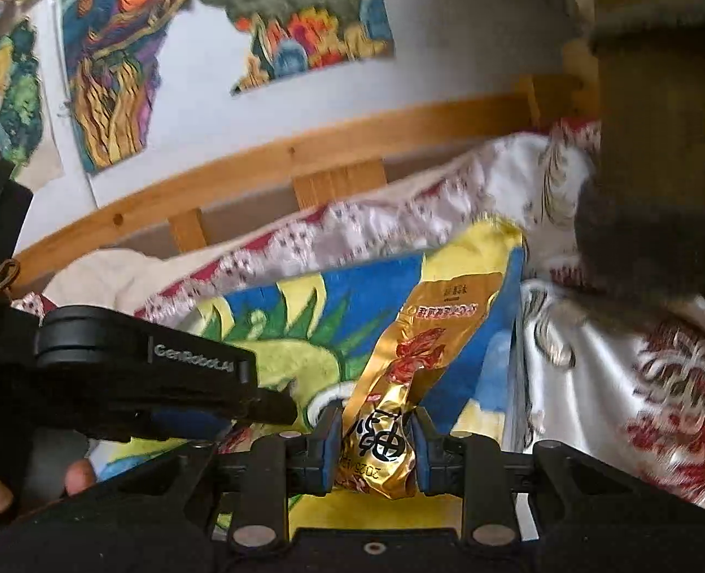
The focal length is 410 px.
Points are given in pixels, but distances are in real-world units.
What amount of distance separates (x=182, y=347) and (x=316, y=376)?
171mm

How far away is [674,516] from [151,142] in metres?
0.690

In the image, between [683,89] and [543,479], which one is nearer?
[543,479]

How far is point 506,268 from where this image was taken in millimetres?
267

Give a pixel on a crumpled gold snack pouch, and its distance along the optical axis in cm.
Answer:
(404, 375), 13.6 cm

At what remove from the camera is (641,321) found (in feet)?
0.592

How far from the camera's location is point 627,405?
14.6cm

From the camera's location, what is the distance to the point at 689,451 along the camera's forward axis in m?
0.111

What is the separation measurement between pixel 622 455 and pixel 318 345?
0.799 ft

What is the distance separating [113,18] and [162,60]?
14.1 centimetres

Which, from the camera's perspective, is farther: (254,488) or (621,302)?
(621,302)

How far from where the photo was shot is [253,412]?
0.578 feet

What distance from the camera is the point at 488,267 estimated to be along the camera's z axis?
28.7 cm

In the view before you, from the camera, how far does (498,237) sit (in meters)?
0.290

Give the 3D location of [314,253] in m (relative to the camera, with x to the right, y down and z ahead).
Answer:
(-0.040, -0.035, 0.431)

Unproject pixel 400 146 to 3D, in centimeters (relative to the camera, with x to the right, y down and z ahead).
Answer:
(6.0, -17.9, 49.9)

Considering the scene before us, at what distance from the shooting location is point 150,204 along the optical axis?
535 mm
